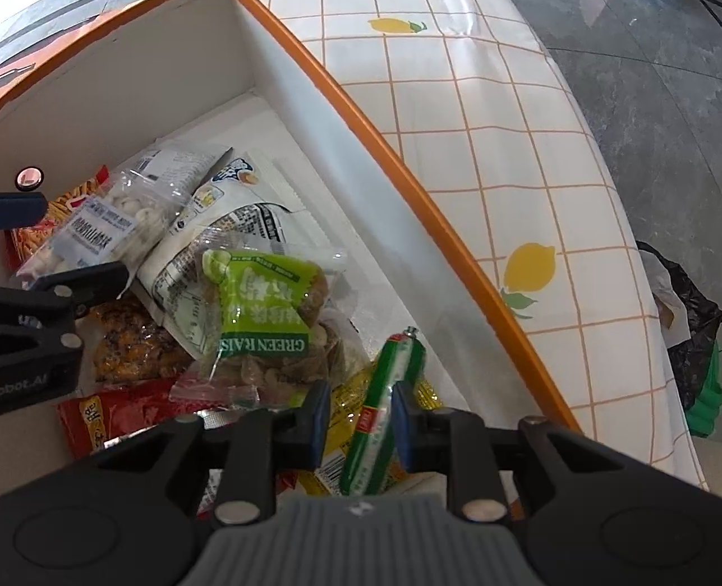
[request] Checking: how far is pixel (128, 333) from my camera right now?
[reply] ~213 mm
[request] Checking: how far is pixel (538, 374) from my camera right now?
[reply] ~122 mm
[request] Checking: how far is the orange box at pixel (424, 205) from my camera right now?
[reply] ~137 mm
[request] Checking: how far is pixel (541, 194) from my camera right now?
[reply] ~260 mm
